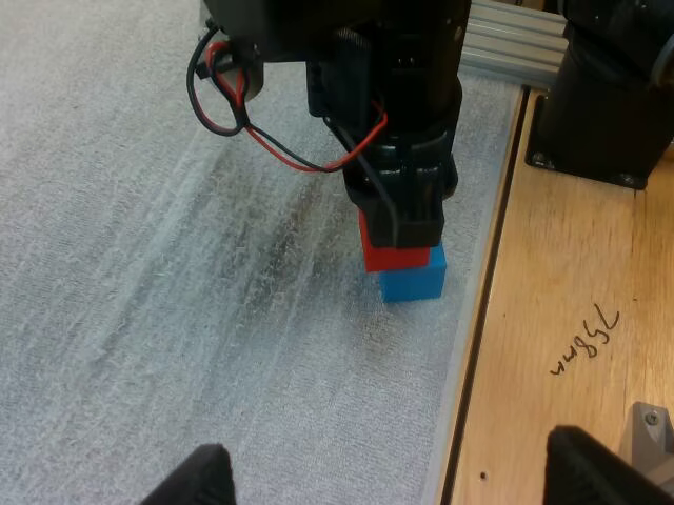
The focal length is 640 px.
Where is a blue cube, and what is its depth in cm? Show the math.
Position in the image: (422, 283)
Edge pixels: (379, 278), (445, 270)
Size in pixels = √((445 - 379)² + (278 - 270)²) = 66 px
Physical size ≈ 4.4 cm
Distance from the camera = focal length × physical size / size in pixels = 640 × 4.4 / 66 = 42.7 cm
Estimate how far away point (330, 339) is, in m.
0.433
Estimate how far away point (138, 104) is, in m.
0.524
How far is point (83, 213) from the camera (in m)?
0.474
